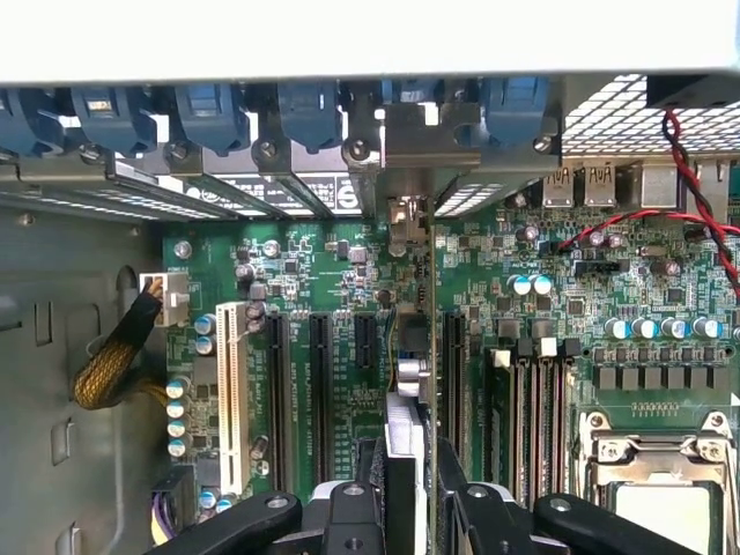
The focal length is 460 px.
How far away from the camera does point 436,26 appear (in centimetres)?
5.9

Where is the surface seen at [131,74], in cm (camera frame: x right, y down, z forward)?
(-3.2, -2.8, 6.0)

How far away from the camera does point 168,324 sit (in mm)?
194

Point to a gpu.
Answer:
[411, 383]

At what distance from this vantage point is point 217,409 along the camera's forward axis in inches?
8.49

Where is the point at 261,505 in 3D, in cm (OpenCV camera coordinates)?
(-2.3, 4.9, 9.9)

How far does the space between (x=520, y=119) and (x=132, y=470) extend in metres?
0.21

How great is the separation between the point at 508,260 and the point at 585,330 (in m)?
0.05

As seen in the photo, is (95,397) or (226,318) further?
(226,318)

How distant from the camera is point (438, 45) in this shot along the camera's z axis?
5.9 cm

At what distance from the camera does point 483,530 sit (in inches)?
3.46

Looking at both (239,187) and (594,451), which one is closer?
(239,187)

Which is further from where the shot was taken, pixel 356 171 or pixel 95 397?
pixel 95 397

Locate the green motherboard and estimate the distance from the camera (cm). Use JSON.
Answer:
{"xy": [302, 266], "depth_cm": 21.3}

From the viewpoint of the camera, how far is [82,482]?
0.17 m

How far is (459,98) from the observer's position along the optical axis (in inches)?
3.88

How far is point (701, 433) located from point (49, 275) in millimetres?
279

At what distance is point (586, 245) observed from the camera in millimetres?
206

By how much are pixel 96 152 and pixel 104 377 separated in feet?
0.26
